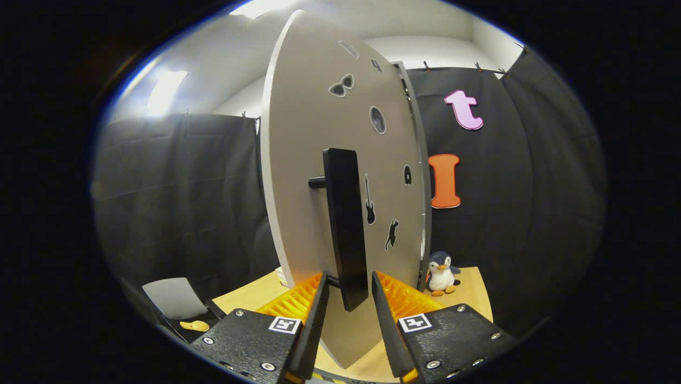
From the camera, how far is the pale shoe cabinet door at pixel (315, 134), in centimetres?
roughly 15.2 cm
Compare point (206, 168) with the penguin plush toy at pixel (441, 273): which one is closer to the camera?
the penguin plush toy at pixel (441, 273)
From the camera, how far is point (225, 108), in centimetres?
roughly 204.5 cm
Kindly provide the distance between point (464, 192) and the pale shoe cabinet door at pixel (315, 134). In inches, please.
roughly 31.0 in
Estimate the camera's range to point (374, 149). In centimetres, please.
roughly 22.8 cm
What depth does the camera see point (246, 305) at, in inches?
roughly 21.2 in
